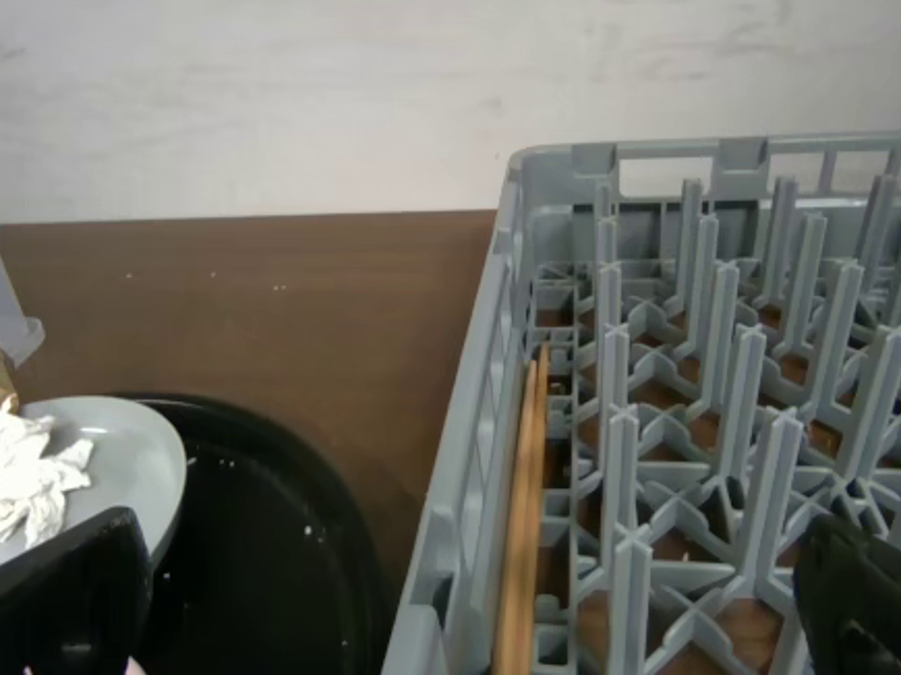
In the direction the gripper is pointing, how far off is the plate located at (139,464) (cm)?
20.8
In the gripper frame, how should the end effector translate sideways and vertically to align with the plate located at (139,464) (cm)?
left: 16.9, down: 15.1
